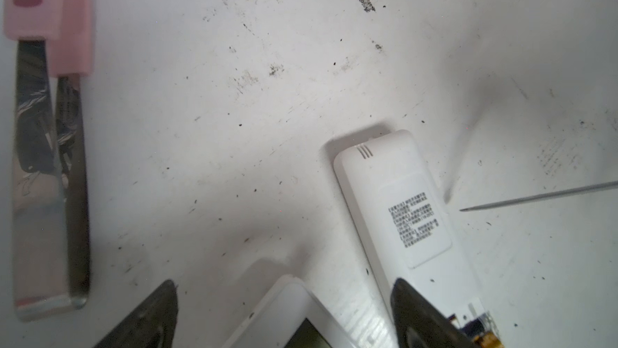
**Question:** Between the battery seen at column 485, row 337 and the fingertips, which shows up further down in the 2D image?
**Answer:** the battery seen at column 485, row 337

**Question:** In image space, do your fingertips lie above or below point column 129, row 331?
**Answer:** above

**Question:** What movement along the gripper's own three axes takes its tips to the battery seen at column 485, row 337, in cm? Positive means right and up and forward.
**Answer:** 11.0, -5.0, 0.9

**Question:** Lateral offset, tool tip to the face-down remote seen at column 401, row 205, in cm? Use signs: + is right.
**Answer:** 6.7

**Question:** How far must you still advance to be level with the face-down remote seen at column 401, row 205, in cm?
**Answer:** 4.3

